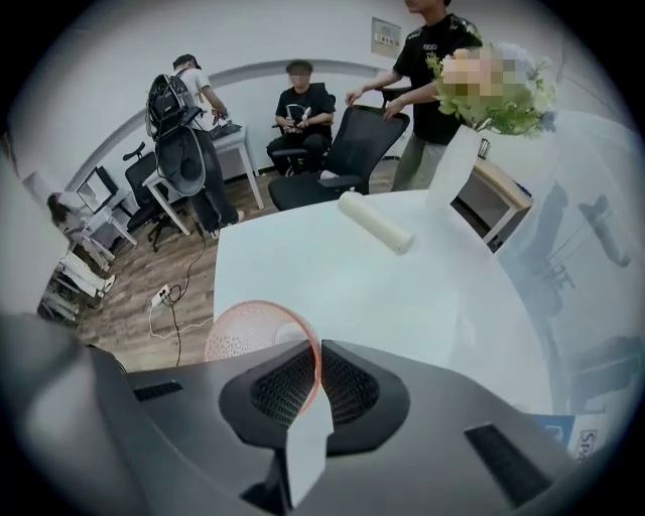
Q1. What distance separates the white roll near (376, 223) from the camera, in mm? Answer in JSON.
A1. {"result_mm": 296}

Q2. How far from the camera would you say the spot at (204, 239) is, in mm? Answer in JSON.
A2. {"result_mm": 1314}

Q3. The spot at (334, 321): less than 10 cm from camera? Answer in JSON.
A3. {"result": false}

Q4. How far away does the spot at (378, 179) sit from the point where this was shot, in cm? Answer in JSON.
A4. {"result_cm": 185.1}

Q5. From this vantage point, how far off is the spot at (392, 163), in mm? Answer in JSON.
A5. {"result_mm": 2094}

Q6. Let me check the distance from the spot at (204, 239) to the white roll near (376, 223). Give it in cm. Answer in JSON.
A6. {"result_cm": 164.2}

